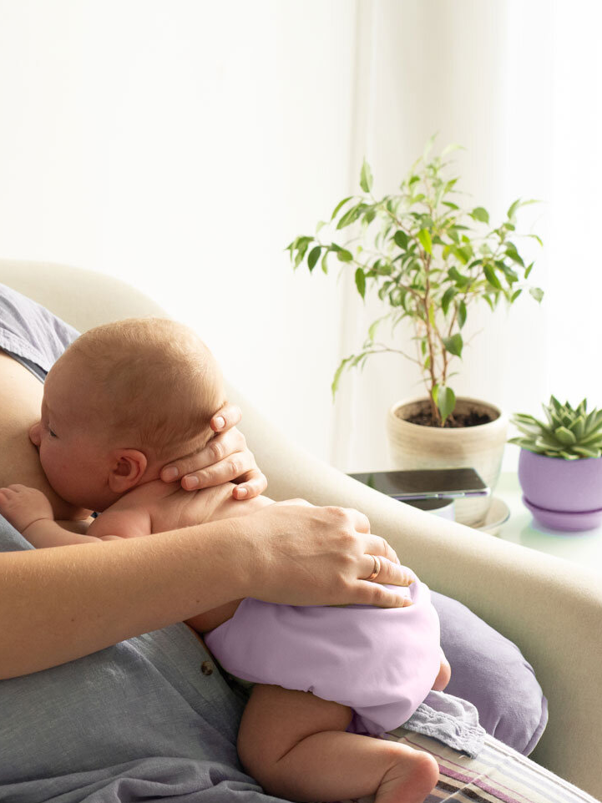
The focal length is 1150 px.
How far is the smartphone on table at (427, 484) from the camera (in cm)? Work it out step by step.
Opposite edges: (348, 474), (489, 492)
Real size ≈ 24.3 cm
Size in the image = sqrt((489 - 348)^2 + (492 - 474)^2) = 142 px
Depth = focal length * real size / size in the image = 1150 * 24.3 / 142 = 196.8 cm
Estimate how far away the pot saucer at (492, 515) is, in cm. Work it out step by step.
Opposite edges: (504, 500), (483, 532)
Real size ≈ 6.9 cm
Size in the image = sqrt((504 - 483)^2 + (532 - 500)^2) = 38 px
Depth = focal length * real size / size in the image = 1150 * 6.9 / 38 = 208.8 cm
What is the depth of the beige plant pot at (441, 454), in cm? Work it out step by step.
Opposite edges: (464, 396), (464, 524)
Real size ≈ 23.5 cm
Size in the image = 524 - 396 = 128 px
Depth = focal length * real size / size in the image = 1150 * 23.5 / 128 = 211.1 cm
